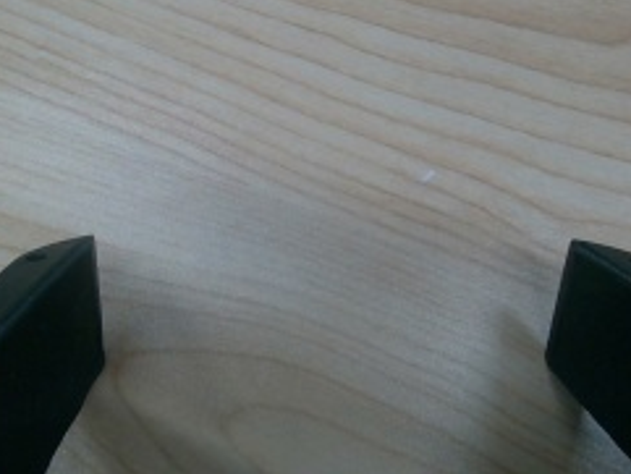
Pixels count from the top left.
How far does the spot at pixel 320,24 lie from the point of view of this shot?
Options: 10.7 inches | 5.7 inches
5.7 inches
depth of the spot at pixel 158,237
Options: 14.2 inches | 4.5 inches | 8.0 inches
4.5 inches
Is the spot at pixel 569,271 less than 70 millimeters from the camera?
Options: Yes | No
No
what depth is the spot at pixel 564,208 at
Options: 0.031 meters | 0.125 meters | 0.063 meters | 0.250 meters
0.125 meters
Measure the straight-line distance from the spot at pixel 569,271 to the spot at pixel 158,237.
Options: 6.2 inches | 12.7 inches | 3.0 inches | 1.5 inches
3.0 inches
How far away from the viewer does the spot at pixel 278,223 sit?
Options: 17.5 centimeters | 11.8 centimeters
11.8 centimeters
